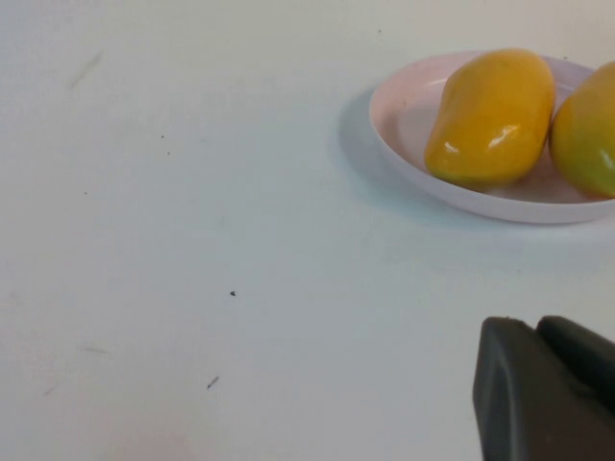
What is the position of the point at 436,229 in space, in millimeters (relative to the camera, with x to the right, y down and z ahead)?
(73, -5, 318)

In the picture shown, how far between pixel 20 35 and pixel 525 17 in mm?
460

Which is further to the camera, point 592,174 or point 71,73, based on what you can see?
point 71,73

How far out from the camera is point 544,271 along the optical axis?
0.956 ft

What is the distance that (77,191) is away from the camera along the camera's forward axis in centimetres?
36.2

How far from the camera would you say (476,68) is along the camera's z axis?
33.8 cm

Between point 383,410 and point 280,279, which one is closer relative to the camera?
point 383,410

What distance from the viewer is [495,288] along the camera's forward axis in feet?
0.934

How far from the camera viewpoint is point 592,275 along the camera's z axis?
11.31 inches

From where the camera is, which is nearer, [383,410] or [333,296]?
[383,410]

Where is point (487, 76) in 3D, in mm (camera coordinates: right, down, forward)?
(103, -91, 329)

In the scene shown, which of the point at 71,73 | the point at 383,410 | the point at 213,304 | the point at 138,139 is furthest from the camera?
the point at 71,73

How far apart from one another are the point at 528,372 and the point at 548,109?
276mm

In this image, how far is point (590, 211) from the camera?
0.996 feet

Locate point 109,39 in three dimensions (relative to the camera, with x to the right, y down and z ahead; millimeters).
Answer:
(-175, -179, 527)

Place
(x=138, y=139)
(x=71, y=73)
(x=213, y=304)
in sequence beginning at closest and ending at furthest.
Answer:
1. (x=213, y=304)
2. (x=138, y=139)
3. (x=71, y=73)

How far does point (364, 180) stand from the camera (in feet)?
1.160

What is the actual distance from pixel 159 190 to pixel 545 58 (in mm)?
294

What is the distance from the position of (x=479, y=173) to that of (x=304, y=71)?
20.0 cm

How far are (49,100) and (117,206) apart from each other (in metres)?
0.159

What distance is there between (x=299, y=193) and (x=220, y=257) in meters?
0.067

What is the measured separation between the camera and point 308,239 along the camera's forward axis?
317mm

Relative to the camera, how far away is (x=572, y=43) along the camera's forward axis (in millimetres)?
464
